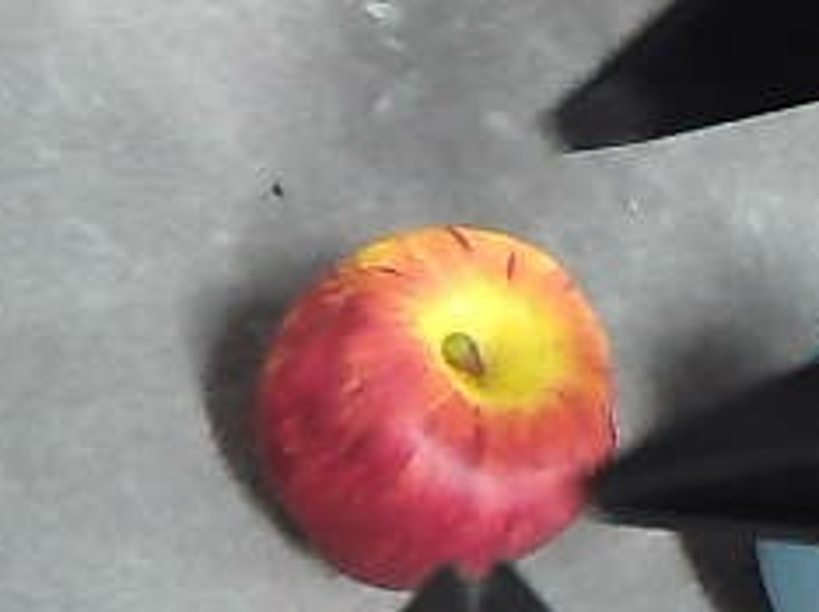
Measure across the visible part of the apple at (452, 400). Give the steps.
Real span ≈ 7.2 cm
Edge pixels: (262, 440), (611, 367)
Span in pixels = sqrt((611 - 262)^2 + (440 - 367)^2) = 357 px
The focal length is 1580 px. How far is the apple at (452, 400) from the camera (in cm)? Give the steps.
Depth = focal length * real span / span in pixels = 1580 * 7.2 / 357 = 31.9 cm
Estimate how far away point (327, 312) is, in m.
0.315
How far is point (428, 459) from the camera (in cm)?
30.1
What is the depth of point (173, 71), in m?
0.393
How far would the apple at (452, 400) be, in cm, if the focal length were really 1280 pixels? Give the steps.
Depth = focal length * real span / span in pixels = 1280 * 7.2 / 357 = 25.8 cm
